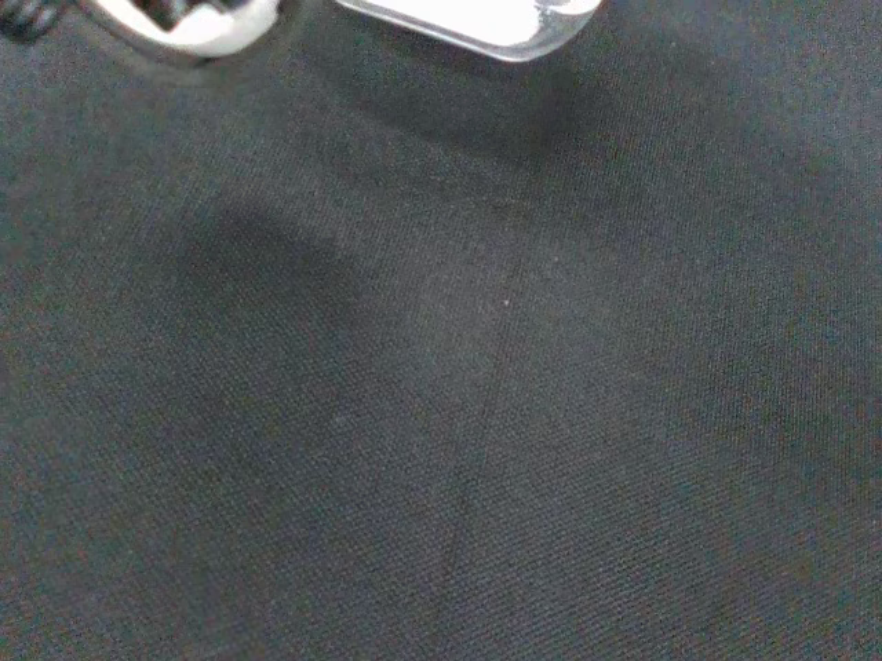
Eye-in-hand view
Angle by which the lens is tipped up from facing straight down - 28°
